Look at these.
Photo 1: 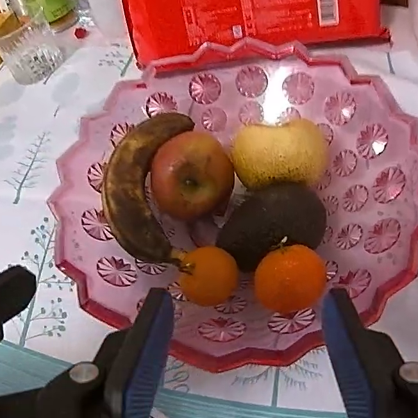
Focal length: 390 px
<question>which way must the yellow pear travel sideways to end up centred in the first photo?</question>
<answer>left</answer>
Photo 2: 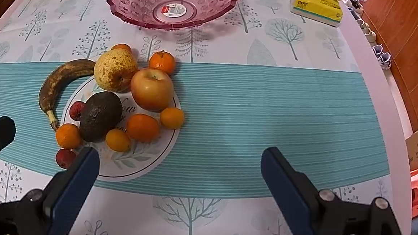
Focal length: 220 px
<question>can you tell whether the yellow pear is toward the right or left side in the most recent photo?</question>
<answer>left</answer>
